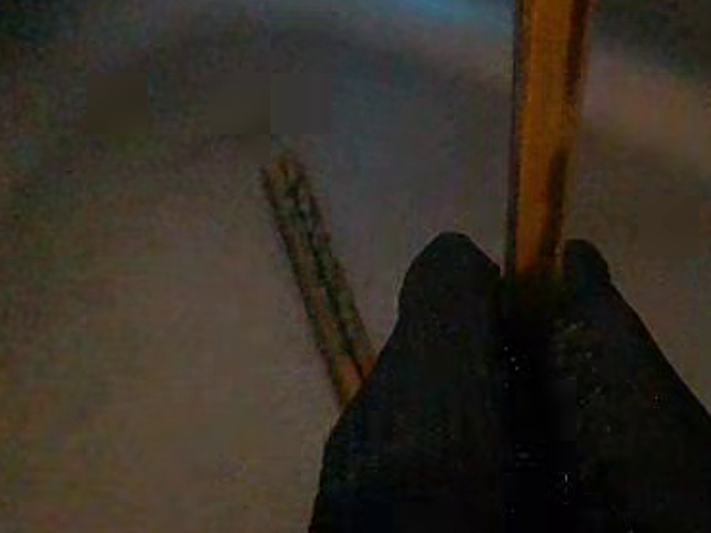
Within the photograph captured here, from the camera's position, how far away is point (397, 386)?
0.07 meters

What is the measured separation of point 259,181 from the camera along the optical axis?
0.876ft

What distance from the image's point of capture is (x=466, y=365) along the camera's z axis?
0.227 feet

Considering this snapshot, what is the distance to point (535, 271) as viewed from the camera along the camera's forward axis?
0.08 meters

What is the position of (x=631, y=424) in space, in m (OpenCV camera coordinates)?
(0.023, 0.013, 0.064)

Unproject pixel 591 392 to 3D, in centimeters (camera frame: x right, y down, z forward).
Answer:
(2.1, 1.1, 6.7)

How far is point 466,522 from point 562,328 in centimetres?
2.5

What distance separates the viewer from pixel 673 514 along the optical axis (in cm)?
5.8

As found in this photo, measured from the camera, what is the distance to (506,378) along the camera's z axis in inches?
2.71

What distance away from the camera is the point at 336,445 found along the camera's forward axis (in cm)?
6.5

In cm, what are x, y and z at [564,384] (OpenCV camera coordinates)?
(1.9, 1.1, 6.9)

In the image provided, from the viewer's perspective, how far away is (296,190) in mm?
267

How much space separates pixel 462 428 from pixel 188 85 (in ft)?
0.78

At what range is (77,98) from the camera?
0.27 meters

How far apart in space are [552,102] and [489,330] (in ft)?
0.07
